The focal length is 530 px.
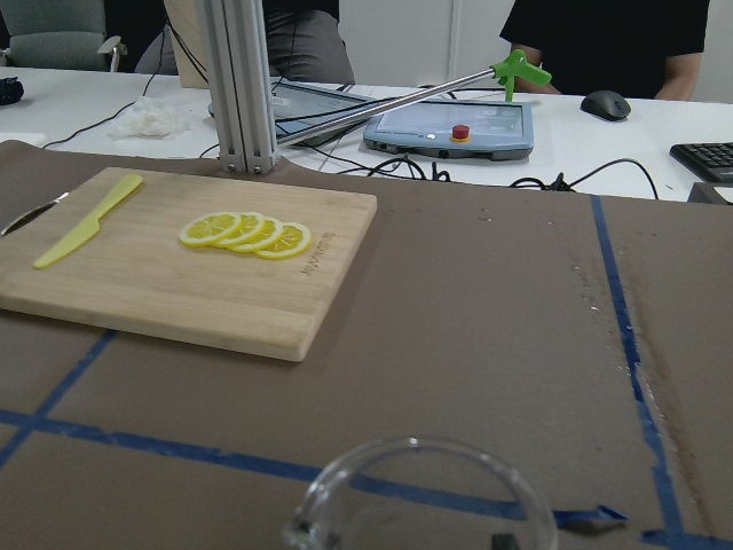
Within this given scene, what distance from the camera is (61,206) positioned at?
0.552 metres

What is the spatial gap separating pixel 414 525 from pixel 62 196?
20.25 inches

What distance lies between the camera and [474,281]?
18.44 inches

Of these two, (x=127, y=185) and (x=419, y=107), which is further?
(x=419, y=107)

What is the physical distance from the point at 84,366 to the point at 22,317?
93mm

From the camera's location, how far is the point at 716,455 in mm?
323

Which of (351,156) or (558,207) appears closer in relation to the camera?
(558,207)

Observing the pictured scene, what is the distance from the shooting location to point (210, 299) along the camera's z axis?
42.5 cm

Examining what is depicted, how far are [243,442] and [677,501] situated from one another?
0.847 ft

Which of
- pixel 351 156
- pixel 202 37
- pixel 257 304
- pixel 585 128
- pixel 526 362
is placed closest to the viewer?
pixel 526 362

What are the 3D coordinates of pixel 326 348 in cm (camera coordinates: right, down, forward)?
(-3.1, 5.8, 40.3)

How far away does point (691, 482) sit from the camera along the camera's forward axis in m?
0.309

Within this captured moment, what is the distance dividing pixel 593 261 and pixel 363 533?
33.2 cm

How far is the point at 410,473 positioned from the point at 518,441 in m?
0.075

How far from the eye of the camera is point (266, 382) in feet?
1.235

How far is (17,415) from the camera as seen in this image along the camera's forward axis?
0.354 m

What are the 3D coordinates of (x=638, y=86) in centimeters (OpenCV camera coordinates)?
(72.7, -50.2, 142.1)

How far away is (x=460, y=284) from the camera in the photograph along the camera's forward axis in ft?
1.527

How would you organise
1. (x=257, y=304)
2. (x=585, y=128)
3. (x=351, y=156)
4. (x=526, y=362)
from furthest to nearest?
1. (x=585, y=128)
2. (x=351, y=156)
3. (x=257, y=304)
4. (x=526, y=362)

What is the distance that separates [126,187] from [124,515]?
1.251ft

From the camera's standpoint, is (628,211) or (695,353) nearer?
(695,353)

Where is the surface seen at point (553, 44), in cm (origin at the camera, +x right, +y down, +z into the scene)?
(50.7, -62.5, 144.3)

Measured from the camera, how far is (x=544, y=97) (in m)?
1.185
